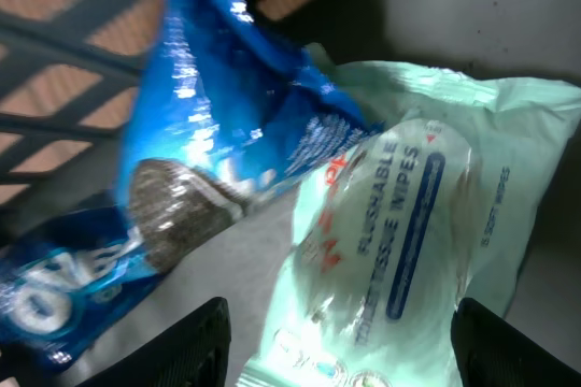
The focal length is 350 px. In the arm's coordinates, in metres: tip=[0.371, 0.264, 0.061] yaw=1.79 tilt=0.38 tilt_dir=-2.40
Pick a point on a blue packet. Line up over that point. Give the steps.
Blue packet: at (64, 294)
Spot straight below the gripper: (339, 307)
Gap right in the picture ≈ -0.103 m
Gap up in the picture ≈ -0.008 m, ignoring height (the point only appears above the landing spot because of the viewpoint)
Picture right, in the arm's axes = (cos(yaw), sin(yaw)) = (cos(1.79), sin(1.79)) = (-0.217, 0.976)
Picture up, in the arm's axes = (-sin(yaw), cos(yaw)) = (-0.976, -0.217)
Move = gap right × picture right + gap up × picture up = -0.103 × (-0.217, 0.976) + (-0.008) × (-0.976, -0.217) = (0.030, -0.099) m
Target = tip + move = (0.371, 0.264) + (0.030, -0.099) = (0.401, 0.165) m
Distance to move = √(0.030² + (-0.099)²) = 0.103 m
Lined up before the move (within 0.02 m)? 0.103 ≥ 0.02, so no
